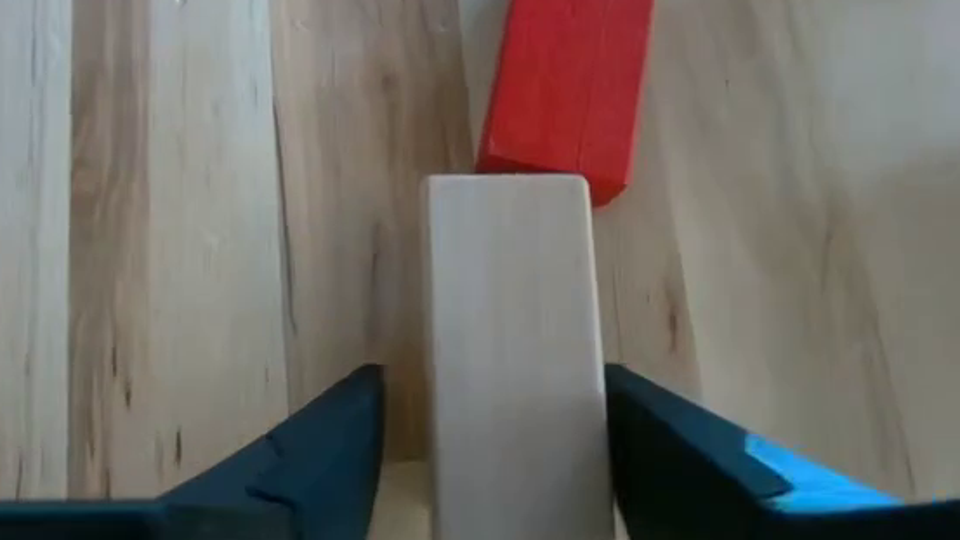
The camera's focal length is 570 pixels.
Is the robot's tool lined up with the red block at pixel <568, 80>, allowing 30mm of error? (Y/N) N.
What's the distance from my viewpoint to the plain light-wood block at pixel <511, 358> (mm)? A rough figure will do. About 93mm.
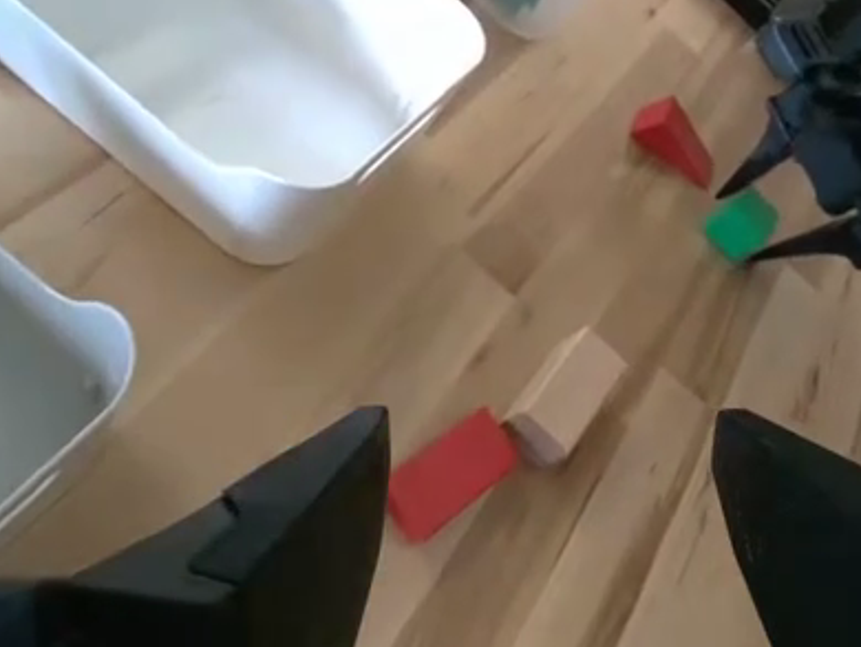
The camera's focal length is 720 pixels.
What's the distance from my viewpoint to the green cube at pixel <742, 228> (mm)? A rough figure will do. About 458mm.
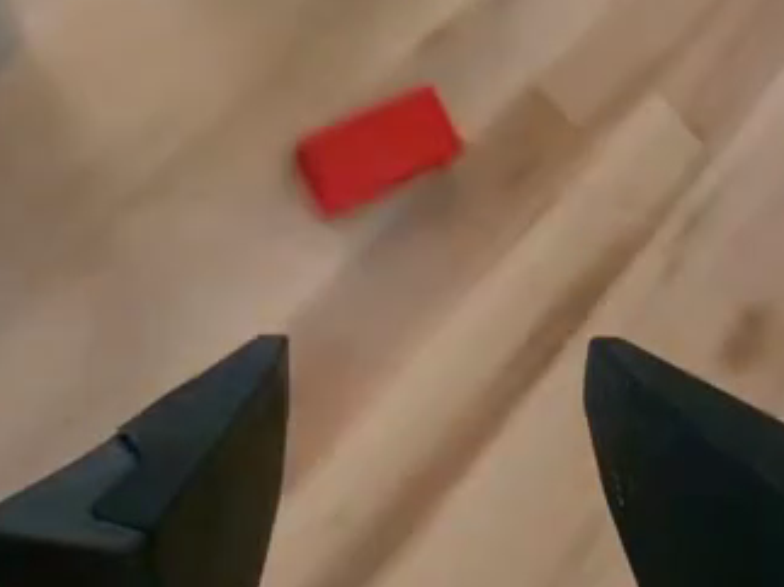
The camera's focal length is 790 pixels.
What's the distance from my viewpoint to the red brick (mm)? A rough figure will do. About 297mm.
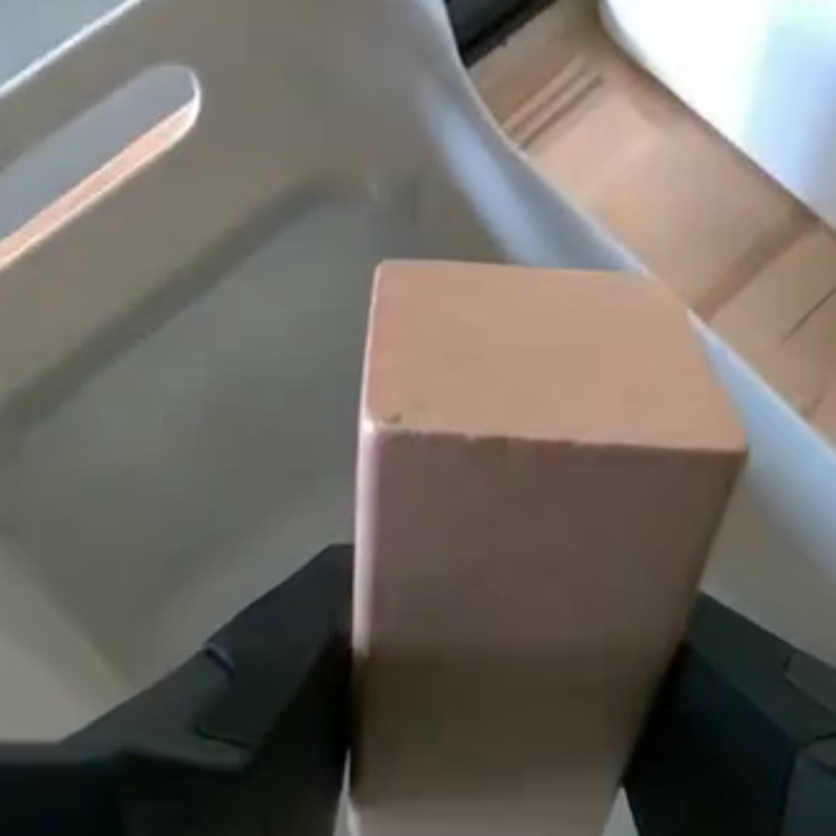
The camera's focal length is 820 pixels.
What's the distance from my viewpoint to the plain light wood block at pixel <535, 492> (mm)? A rough figure will do. About 67mm.
